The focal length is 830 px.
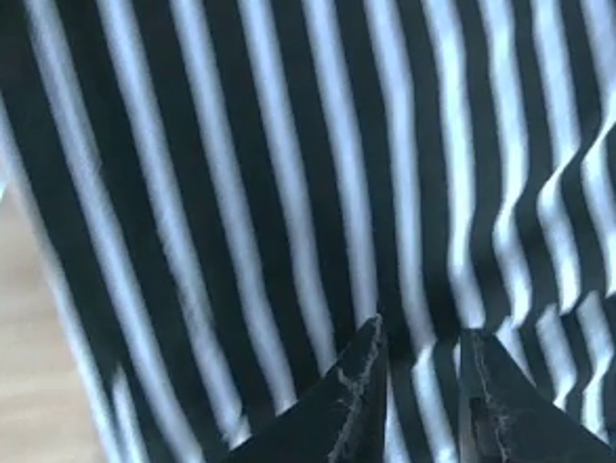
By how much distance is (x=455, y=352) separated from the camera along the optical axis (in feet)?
0.557

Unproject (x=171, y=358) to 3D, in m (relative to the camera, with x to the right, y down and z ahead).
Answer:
(-0.025, 0.024, 0.160)

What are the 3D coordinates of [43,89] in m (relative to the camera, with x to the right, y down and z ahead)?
(-0.040, -0.022, 0.136)

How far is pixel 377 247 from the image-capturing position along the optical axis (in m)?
0.155

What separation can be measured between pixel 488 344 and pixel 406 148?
40mm

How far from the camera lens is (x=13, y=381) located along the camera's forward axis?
0.162 meters

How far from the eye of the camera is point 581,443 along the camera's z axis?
0.086m

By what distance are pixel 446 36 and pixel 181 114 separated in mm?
46

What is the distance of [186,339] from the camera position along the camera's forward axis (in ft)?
0.520

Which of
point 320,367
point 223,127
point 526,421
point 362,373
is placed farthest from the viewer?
point 320,367

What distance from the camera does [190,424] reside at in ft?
0.544

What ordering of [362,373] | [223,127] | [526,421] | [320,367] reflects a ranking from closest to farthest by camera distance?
[526,421], [362,373], [223,127], [320,367]

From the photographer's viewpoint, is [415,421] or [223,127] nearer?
[223,127]

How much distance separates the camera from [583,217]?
15.9 centimetres

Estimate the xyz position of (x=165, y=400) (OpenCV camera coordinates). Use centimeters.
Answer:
(-2.7, 3.2, 16.3)

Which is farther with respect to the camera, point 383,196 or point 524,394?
point 383,196

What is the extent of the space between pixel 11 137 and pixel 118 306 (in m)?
0.034

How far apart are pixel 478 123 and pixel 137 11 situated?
60mm

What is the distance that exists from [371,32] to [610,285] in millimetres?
75

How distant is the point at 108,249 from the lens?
0.149 metres

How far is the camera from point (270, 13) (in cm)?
13.5

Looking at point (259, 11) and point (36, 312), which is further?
point (36, 312)
